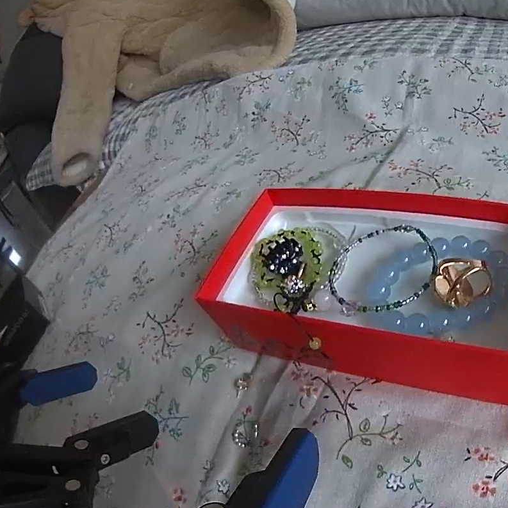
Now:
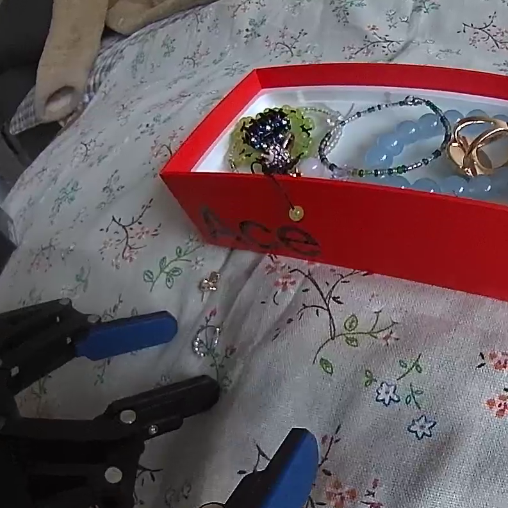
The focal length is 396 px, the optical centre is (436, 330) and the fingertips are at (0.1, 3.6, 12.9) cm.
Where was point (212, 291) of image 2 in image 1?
[245, 389]
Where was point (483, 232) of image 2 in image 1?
[463, 362]
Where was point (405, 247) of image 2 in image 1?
[404, 368]
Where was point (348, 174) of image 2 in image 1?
[355, 310]
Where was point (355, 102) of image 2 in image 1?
[357, 224]
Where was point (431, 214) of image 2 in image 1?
[423, 352]
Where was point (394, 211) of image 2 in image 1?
[394, 349]
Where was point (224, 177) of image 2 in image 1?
[252, 310]
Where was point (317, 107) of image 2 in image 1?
[324, 228]
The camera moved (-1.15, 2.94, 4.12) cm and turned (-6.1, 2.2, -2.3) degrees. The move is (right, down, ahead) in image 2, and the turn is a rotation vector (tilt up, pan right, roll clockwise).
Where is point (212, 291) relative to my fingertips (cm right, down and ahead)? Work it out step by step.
Match in image 1: (245, 389)
Lens distortion: too large to triangulate
Depth: about 18.2 cm
Right of the camera: about -11.7 cm
Down from the camera: about -2.0 cm
Offset = (right, down, depth) - fingertips = (-11.7, -2.0, 18.2) - (0.1, 3.6, 12.9) = (-11.8, -5.6, 5.3) cm
Would the fingertips close on that exact spot? no
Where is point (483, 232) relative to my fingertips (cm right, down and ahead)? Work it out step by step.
Match in image 1: (463, 362)
Lens distortion: small
Corrected for the turn = (463, 362) rotated by (6.1, -2.2, 2.3) degrees = (447, 321)
Disparity in y = 321 - 232 = 89 px
Pixels from centre = 321 - 330 = -9 px
Depth = (focal length * move down - pixels from centre * move ahead) / disparity = (396 * 2.94 - (-9) * 4.12) / 89 = (1164.24 - (-37.08)) / 89 = 1201.32 / 89 = 13.5 cm
Right of the camera = (x - centre x) * depth / focal length = (483 - 436) * 13.5 / 396 = 1.6 cm
Down from the camera = (y - centre y) * depth / focal length = (232 - 330) * 13.5 / 396 = -3.3 cm
Offset = (right, down, depth) - fingertips = (1.6, -3.3, 13.5) - (0.1, 3.6, 12.9) = (1.5, -6.9, 0.6) cm
Would the fingertips close on that exact spot? no
